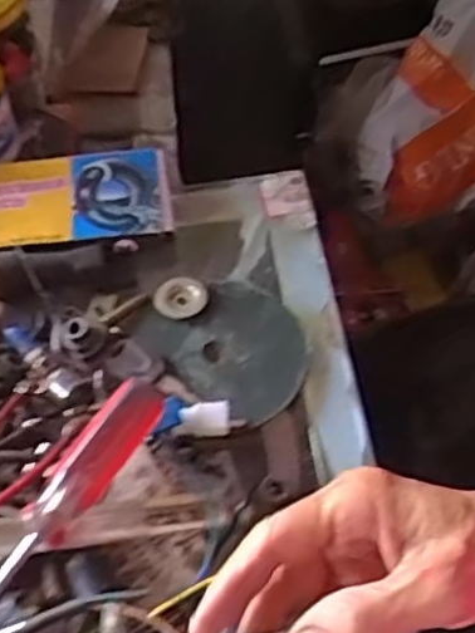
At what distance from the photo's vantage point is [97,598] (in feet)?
1.182

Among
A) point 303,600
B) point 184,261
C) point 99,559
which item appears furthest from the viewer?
point 184,261

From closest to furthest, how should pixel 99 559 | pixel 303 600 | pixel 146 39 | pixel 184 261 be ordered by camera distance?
pixel 303 600 → pixel 99 559 → pixel 184 261 → pixel 146 39

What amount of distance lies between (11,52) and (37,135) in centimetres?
7.0

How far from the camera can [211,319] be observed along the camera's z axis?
0.477 meters

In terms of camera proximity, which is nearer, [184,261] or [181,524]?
[181,524]

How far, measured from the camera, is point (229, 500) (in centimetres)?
41.5

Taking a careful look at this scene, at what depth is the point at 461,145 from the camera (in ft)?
4.194

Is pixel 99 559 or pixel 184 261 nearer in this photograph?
pixel 99 559

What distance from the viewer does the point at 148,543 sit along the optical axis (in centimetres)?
39.6

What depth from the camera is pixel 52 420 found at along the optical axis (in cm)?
43.3

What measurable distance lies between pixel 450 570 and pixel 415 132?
107.1 cm

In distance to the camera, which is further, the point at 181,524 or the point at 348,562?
the point at 181,524

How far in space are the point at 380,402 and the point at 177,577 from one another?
103.0 centimetres

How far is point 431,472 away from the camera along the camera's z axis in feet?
4.524

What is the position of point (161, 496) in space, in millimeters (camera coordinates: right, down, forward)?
(-40, 94, 410)

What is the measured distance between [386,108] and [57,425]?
3.194 feet

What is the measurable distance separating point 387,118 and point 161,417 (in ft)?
3.154

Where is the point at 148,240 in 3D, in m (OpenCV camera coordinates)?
(-0.056, -0.047, 0.505)

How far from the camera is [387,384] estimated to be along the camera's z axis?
1381 millimetres

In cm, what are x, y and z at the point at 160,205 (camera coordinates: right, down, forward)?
(-4.9, -6.9, 51.0)

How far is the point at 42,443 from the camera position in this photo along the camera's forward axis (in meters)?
0.424

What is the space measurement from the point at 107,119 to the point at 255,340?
0.362 m
